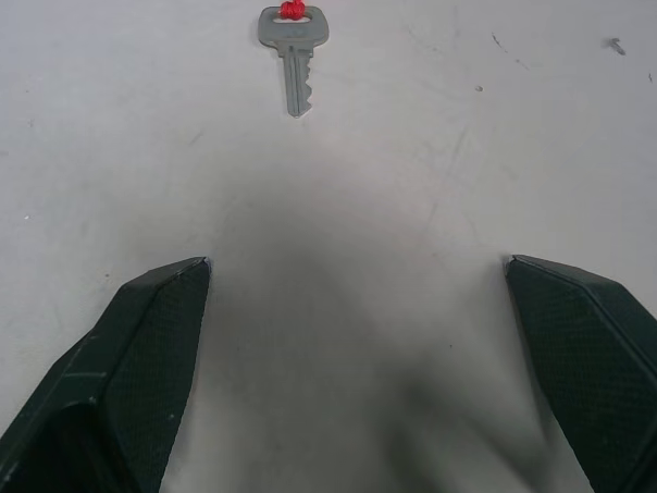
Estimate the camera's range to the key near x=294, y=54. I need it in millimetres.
Somewhere near 137 millimetres.
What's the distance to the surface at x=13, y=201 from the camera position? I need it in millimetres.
About 108 millimetres.
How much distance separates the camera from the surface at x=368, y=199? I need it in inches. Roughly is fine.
About 4 inches from the camera.
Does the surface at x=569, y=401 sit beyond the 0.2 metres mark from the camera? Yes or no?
No
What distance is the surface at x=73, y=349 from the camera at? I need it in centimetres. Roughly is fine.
The surface at x=73, y=349 sits about 6 centimetres away.
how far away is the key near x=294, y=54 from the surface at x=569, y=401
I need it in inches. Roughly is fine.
Straight line: 5 inches.
